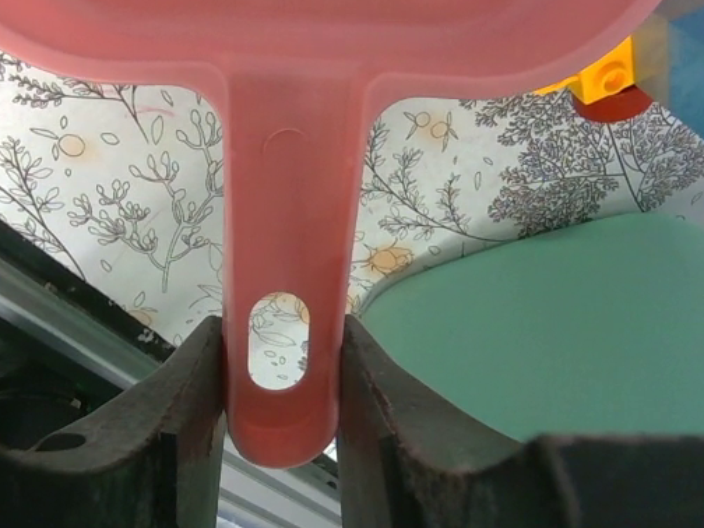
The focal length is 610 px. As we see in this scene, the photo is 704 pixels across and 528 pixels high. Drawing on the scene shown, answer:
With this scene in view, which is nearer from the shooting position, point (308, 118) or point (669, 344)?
point (308, 118)

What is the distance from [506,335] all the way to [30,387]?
0.208 metres

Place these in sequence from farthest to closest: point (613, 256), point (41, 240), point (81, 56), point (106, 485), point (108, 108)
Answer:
1. point (613, 256)
2. point (41, 240)
3. point (108, 108)
4. point (81, 56)
5. point (106, 485)

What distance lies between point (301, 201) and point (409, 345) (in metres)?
0.161

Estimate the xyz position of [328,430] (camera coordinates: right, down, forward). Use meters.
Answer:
(-0.005, 0.037, 0.134)

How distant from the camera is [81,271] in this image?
244 mm

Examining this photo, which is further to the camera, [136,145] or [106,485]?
[136,145]

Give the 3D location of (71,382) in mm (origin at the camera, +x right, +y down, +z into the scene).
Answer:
(-133, 56, 273)

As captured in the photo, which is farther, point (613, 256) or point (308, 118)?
point (613, 256)

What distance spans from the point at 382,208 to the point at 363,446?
18.6 centimetres

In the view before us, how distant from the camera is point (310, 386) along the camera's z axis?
0.421ft

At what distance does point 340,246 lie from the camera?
0.371ft

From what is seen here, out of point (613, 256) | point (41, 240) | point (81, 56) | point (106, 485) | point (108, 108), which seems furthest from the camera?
point (613, 256)

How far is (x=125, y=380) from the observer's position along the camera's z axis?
292mm

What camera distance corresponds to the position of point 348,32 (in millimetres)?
106

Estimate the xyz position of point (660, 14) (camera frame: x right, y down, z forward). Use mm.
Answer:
(86, -70, 178)

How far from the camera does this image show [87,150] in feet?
0.681

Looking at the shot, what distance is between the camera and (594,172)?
270 millimetres

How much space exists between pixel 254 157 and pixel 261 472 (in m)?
0.321

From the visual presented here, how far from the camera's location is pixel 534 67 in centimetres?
10.5

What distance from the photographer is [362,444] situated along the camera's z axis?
0.080 meters

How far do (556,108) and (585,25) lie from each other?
0.474 feet
